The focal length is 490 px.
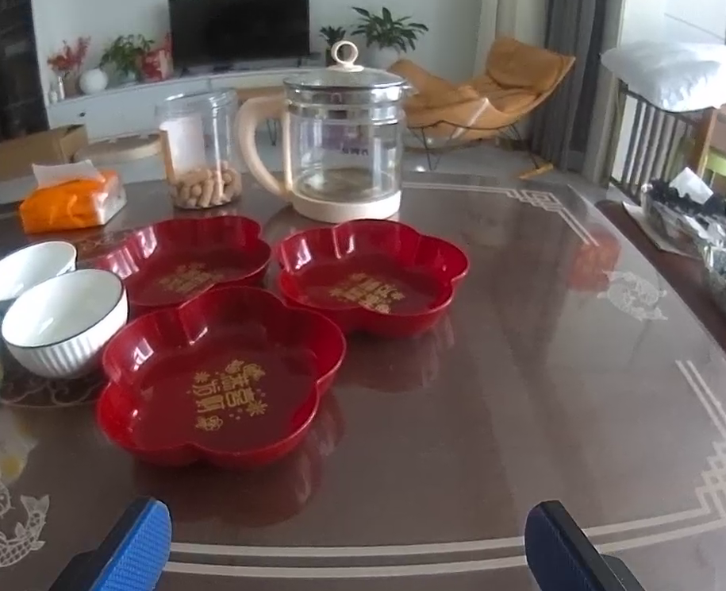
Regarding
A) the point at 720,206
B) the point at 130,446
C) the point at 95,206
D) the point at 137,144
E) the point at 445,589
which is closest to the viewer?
the point at 445,589

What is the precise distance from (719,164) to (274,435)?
225.5 cm

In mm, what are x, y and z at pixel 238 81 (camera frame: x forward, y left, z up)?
(2734, 735, 1329)

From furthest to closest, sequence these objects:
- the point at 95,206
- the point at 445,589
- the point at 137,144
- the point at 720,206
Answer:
the point at 137,144 > the point at 720,206 > the point at 95,206 > the point at 445,589

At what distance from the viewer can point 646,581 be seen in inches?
8.90

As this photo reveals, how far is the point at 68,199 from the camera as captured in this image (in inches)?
23.55

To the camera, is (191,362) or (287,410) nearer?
(287,410)

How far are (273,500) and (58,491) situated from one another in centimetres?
15.4

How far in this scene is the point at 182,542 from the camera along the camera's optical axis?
0.816 feet

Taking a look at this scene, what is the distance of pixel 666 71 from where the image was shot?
141.7 centimetres

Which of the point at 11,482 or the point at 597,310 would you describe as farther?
the point at 597,310

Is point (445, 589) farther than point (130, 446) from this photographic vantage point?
No

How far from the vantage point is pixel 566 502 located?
28.0 centimetres

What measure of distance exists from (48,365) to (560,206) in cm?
70.5

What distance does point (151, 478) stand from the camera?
0.286 m

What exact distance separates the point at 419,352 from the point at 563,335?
145 mm

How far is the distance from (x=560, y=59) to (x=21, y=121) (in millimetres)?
3354

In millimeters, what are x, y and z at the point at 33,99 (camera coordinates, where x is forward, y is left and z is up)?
(2635, 2214, 1452)

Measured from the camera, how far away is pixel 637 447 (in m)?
0.318

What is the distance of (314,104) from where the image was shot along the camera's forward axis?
54.5 centimetres

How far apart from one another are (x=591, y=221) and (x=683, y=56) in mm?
1444

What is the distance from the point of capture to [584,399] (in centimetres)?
36.1

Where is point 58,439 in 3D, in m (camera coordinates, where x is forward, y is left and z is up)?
(0.305, 0.230, -0.101)
